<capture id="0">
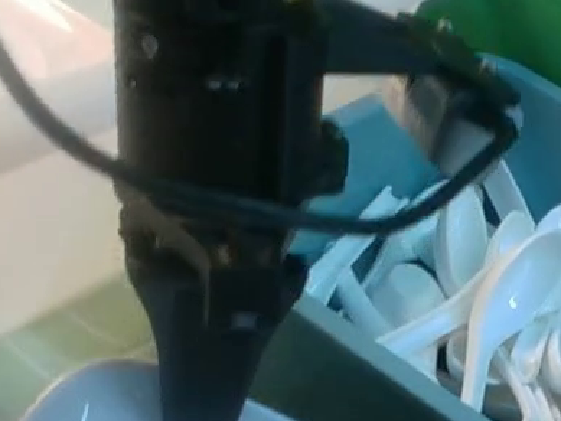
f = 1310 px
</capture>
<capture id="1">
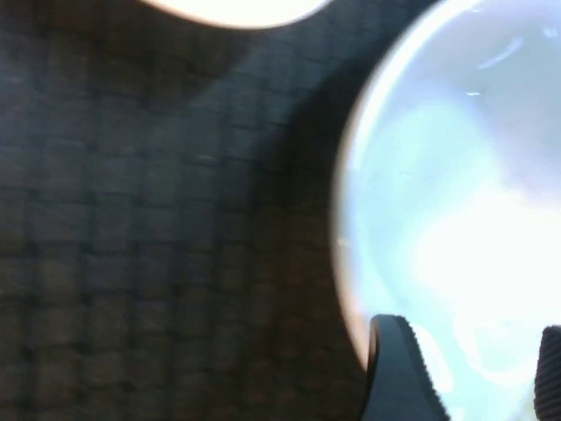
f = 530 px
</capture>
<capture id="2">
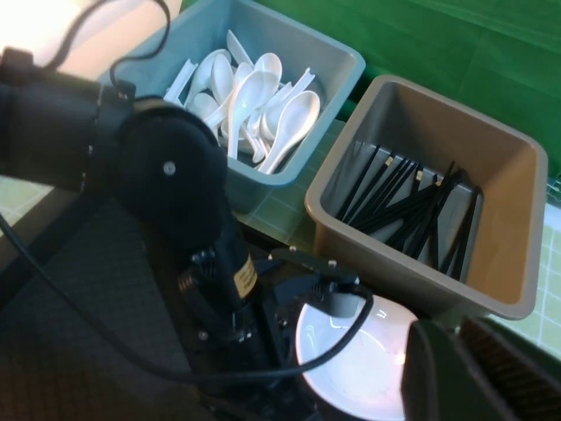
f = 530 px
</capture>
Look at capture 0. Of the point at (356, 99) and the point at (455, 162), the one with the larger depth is the point at (356, 99).
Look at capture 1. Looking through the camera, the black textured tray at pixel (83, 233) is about 10.6 cm away.
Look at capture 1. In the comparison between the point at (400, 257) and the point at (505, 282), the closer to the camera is the point at (400, 257).
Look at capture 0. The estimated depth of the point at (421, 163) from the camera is 73.0 cm.
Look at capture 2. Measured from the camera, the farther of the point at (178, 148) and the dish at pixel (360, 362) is the dish at pixel (360, 362).
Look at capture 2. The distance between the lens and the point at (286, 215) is 60.9 cm.
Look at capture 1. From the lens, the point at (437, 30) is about 15.2 cm away.
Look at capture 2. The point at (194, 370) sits 31.7 cm from the camera.
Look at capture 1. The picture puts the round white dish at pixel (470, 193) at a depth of 18.2 cm.
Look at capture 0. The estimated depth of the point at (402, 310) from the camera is 64.7 cm.
